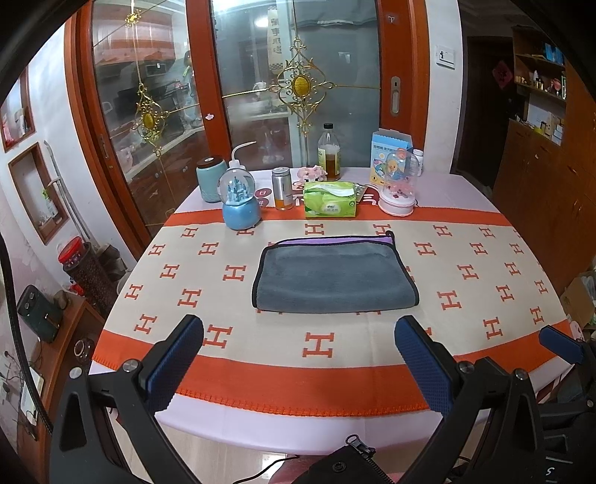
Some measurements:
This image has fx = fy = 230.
does the grey towel at x=333, y=277 sit closer to the lens than the pink dome toy at x=399, y=182 does
Yes or no?
yes
does the teal jar at x=211, y=179 sit closer to the lens than the blue snow globe at x=240, y=203 does
Yes or no?
no
does the oil bottle at x=329, y=151 sit closer to the lens than the point at x=270, y=236 does
Yes or no?
no
does the point at x=241, y=276 sit closer to the lens than the green tissue pack at x=330, y=199 does
Yes or no?
yes
does the point at x=374, y=273 sit closer to the lens than the metal can at x=282, y=188 does
Yes or no?
yes
does the point at x=145, y=241 sit closer to the lens than the point at x=272, y=223 does
Yes or no?
no
